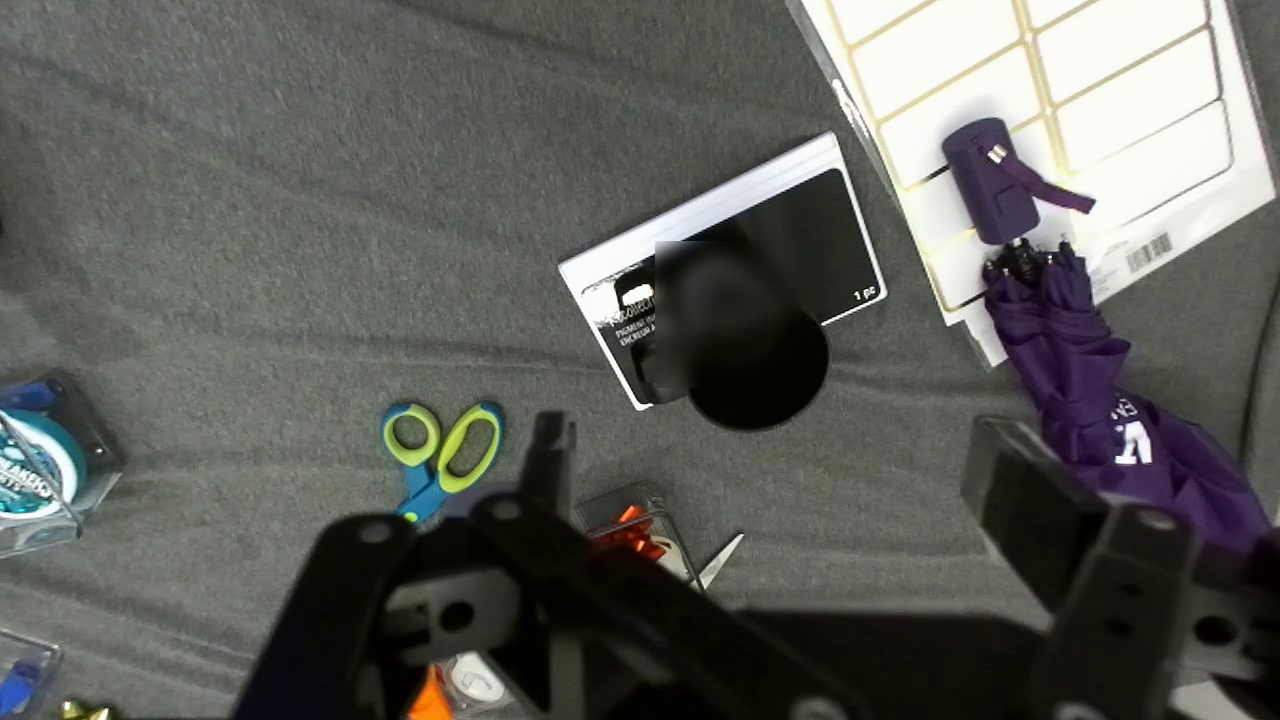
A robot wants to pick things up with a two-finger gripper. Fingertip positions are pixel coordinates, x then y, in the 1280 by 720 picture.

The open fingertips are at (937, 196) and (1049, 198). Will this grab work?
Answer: No

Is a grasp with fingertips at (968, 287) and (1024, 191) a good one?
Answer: No

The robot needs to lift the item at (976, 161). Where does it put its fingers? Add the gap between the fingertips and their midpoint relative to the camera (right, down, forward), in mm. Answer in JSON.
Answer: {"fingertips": [[957, 243], [1034, 153]], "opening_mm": 73, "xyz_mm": [242, -112, 501]}

